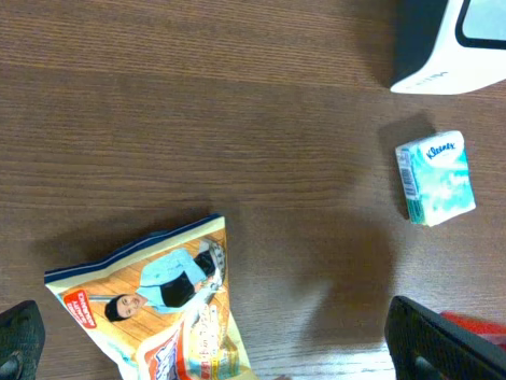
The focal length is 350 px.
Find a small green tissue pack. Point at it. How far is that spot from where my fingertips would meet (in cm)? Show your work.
Where the fingertips would meet: pixel (214, 318), depth ≈ 9.5 cm
Small green tissue pack: pixel (434, 178), depth ≈ 30.4 cm
Forward = object depth - fingertip depth = 30.4 - 9.5 = 20.9 cm
Right of the fingertips ≈ 19.1 cm
Down from the fingertips ≈ -4.8 cm
Distance = √(forward² + right² + down²) = √(20.9² + 19.1² + (-4.8)²) = 28.7 cm
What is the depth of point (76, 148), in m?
0.266
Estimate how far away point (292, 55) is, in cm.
29.4
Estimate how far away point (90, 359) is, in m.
0.286
